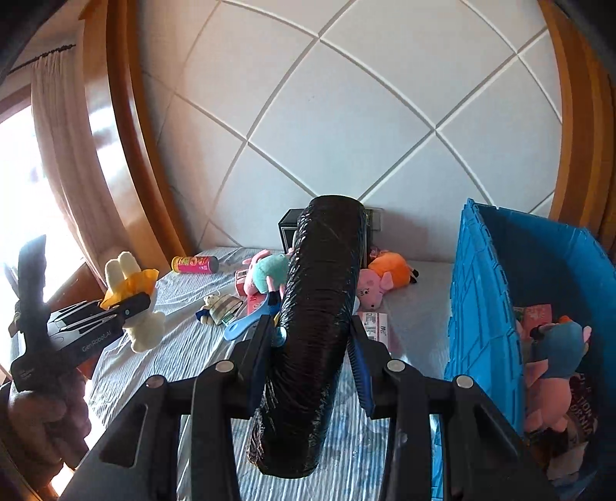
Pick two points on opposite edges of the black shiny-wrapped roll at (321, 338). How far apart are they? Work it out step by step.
Physical size ≈ 2.9 cm
Opposite edges: (286, 331), (346, 344)
Apparent size = √((346 − 286)² + (344 − 331)²) = 61 px
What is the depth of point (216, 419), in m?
0.053
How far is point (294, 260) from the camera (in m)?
0.125
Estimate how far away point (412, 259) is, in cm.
78.6
